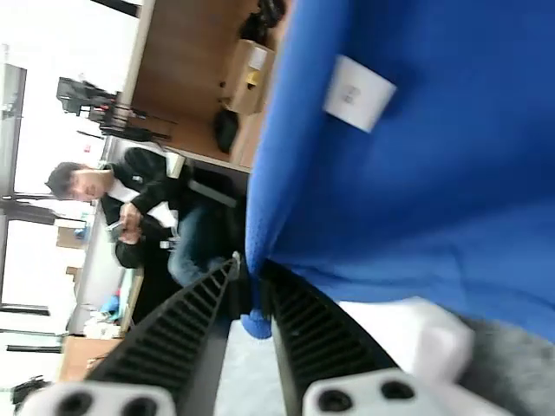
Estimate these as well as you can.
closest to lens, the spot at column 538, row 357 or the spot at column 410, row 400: spot at column 410, row 400
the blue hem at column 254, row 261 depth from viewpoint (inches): 5.2
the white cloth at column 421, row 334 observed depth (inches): 11.3
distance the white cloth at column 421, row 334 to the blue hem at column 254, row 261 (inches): 8.2
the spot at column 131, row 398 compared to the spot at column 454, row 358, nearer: spot at column 131, row 398
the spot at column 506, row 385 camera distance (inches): 9.0
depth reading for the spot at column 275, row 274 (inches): 4.8
